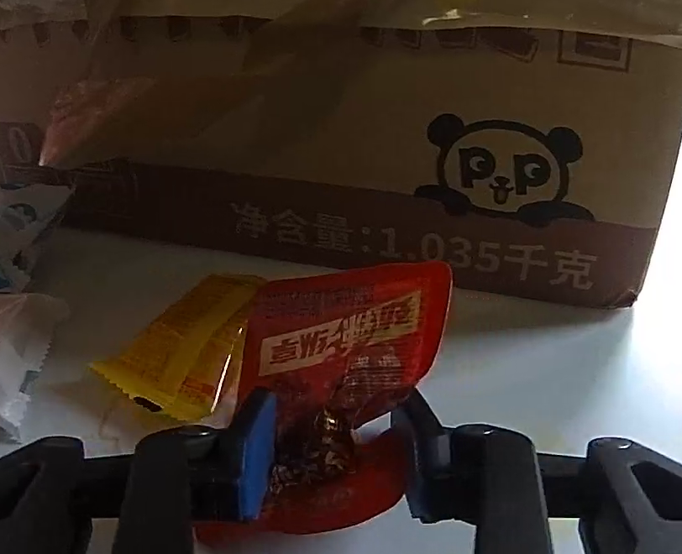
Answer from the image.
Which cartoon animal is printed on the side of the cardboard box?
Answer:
A cartoon panda is printed on the side of the box.
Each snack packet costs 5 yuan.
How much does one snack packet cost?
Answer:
5 yuan
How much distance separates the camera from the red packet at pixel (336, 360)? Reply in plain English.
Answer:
13.3 centimeters from the camera.
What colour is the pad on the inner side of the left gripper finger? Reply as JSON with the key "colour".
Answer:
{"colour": "blue"}
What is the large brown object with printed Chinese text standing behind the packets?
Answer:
A cardboard box
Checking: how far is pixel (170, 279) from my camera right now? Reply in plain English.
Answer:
Estimated at 23.6 centimeters.
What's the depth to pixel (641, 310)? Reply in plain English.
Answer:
About 20.4 centimeters from the camera.
